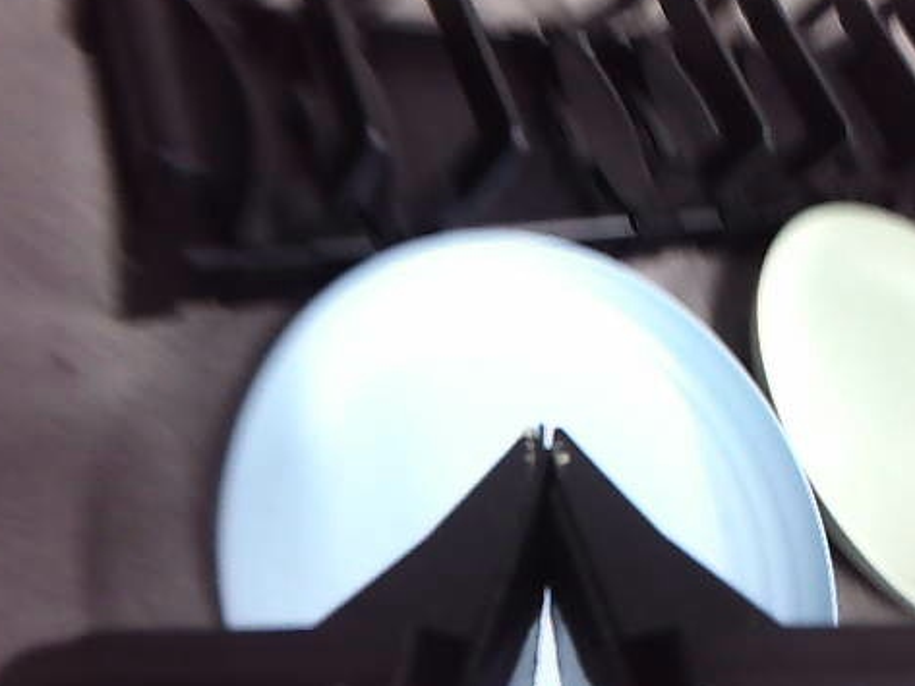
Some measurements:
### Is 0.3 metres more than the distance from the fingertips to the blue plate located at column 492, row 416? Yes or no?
Yes.

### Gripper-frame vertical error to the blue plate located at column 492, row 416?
0.080 metres down.

